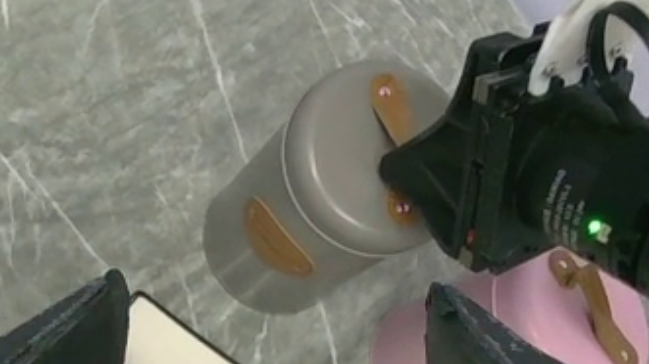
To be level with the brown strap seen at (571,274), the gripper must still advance 6.7 inches.
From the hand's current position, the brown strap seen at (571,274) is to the right.
